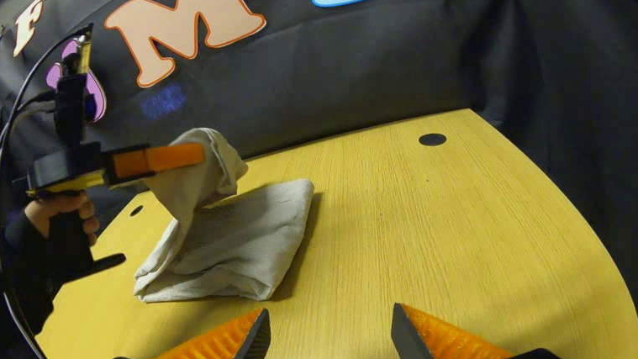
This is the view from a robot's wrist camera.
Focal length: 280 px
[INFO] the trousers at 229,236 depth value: 0.385 m
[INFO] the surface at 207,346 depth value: 0.093 m
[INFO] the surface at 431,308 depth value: 0.219 m
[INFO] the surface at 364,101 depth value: 0.622 m
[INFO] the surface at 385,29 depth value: 0.507 m
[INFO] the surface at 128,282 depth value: 0.411 m
